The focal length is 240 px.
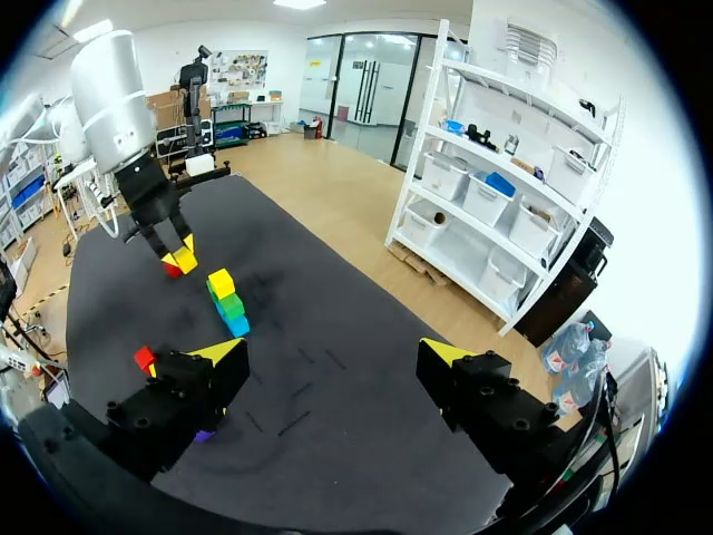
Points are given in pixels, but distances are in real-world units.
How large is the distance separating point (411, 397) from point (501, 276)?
1259 mm

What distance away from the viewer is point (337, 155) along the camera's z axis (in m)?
3.317

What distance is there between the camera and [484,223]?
120.1 cm

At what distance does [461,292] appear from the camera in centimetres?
156.3

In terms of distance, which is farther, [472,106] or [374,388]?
[472,106]

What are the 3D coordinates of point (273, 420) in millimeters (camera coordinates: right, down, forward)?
(-93, 224, 262)

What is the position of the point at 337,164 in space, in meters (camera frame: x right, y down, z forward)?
(-0.052, -1.299, 3.045)

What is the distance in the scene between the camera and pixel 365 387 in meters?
0.324

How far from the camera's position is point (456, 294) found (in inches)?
60.65

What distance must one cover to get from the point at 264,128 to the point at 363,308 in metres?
4.232

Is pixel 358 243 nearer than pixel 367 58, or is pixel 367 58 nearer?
pixel 358 243

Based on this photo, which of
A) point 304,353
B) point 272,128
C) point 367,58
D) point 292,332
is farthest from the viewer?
point 272,128

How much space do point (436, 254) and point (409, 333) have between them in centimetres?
129.0

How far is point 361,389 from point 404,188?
1429 millimetres

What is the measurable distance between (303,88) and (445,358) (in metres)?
5.081

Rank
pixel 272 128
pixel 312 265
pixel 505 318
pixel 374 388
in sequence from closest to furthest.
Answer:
pixel 374 388 < pixel 312 265 < pixel 505 318 < pixel 272 128

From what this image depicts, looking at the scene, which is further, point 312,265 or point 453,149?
point 453,149

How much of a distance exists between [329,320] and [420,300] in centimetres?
119.8

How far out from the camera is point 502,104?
1.077m

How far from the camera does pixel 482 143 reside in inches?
45.93

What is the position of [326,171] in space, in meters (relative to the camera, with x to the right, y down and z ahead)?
(-0.174, -1.107, 2.812)

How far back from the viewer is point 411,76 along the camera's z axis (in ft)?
7.849

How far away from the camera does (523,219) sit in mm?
1001
